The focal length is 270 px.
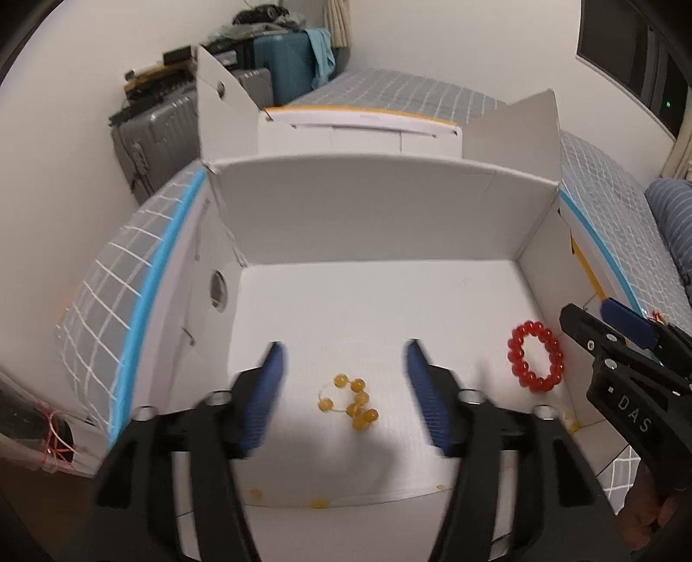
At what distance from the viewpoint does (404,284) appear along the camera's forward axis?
0.256m

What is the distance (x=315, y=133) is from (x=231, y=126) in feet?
0.569

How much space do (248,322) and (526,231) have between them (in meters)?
0.305

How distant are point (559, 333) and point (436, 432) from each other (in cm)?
23.8

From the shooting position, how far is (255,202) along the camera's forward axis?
198mm

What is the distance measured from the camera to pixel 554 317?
21.8 cm

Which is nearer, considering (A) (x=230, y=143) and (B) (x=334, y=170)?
(B) (x=334, y=170)

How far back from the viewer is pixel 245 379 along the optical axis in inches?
3.35

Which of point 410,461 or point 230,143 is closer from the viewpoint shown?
point 410,461

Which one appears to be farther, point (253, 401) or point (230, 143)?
point (230, 143)

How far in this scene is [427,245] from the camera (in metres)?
0.257

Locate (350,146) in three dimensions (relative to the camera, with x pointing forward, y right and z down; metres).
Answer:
(0.373, 0.010, -0.213)

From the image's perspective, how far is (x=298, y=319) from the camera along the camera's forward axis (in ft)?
0.753

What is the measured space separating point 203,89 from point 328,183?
13.6 centimetres

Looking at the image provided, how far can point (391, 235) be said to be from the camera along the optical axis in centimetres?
24.3

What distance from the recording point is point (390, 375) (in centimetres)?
20.2

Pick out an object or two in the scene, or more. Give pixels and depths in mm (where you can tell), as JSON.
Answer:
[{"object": "white box", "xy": [368, 225], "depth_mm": 231}, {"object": "yellow bracelet", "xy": [355, 407]}]

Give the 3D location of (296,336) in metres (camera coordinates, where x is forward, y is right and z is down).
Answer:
(0.220, -0.040, 0.045)
